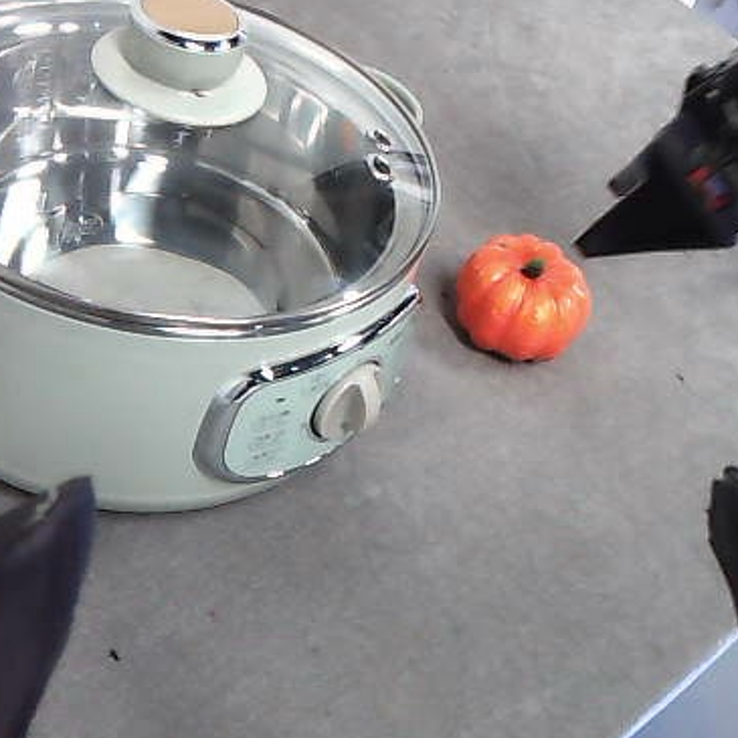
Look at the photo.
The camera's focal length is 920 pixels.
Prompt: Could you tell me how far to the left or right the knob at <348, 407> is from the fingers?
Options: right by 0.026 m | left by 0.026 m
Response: left by 0.026 m

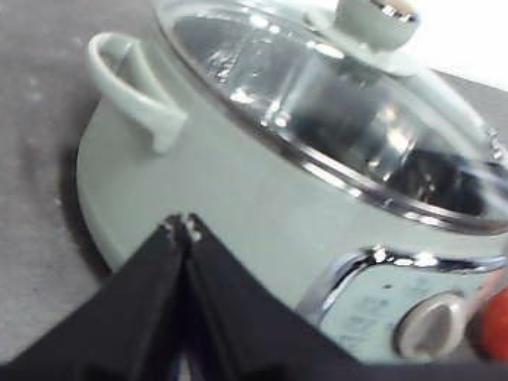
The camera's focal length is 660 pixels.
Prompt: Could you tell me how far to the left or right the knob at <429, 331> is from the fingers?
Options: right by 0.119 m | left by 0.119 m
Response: right by 0.119 m

